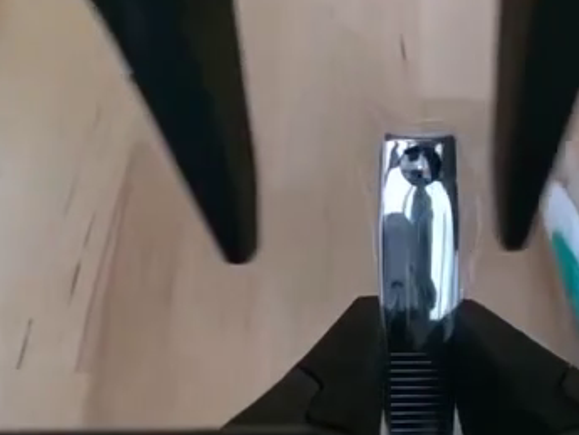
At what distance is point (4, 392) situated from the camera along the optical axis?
6.31 inches

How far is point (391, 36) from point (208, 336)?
118mm

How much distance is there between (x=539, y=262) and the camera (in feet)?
0.502

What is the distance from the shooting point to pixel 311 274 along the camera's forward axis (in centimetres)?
16.1

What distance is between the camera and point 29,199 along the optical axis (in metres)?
0.182

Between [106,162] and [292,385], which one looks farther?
[106,162]

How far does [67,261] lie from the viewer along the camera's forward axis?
0.173m

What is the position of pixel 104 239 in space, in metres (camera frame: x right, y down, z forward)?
(-0.055, 0.007, 0.174)

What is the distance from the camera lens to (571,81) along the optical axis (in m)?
0.076

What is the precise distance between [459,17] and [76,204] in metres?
0.143

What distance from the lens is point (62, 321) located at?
166 millimetres

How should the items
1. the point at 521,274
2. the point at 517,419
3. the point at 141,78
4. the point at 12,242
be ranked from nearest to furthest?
1. the point at 517,419
2. the point at 141,78
3. the point at 521,274
4. the point at 12,242

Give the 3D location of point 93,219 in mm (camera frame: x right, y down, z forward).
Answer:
(-59, 1, 177)

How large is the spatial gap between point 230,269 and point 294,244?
0.020m

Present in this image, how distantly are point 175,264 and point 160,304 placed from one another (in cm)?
1.3

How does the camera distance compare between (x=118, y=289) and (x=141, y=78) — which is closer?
(x=141, y=78)

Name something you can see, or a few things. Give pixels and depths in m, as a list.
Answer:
- silvery nail clipper (415, 237): 0.090 m

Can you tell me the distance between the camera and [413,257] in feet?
0.296
